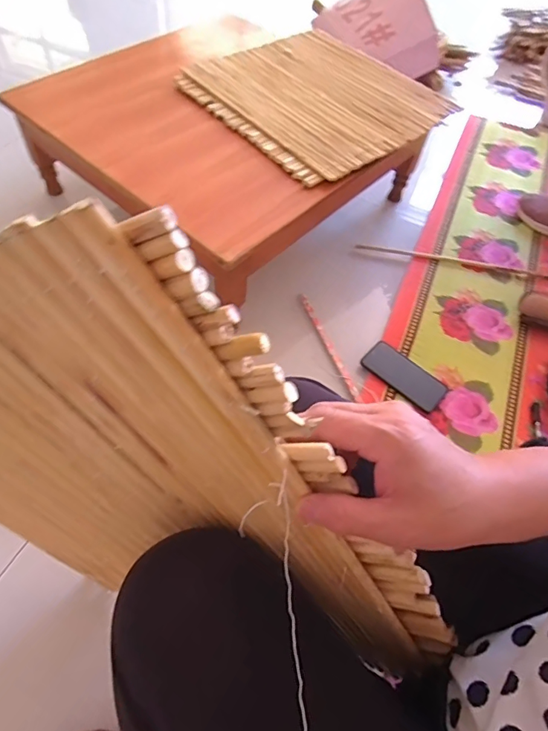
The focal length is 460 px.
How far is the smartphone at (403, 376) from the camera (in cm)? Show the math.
Edges: (368, 351), (440, 403)
Physical size across the line of sight ~ 17.3 cm
Size in the image = sqrt((440 - 368)**2 + (403 - 351)**2) = 89 px
Distance from the camera = focal length * physical size / size in the image = 460 * 17.3 / 89 = 89.4 cm
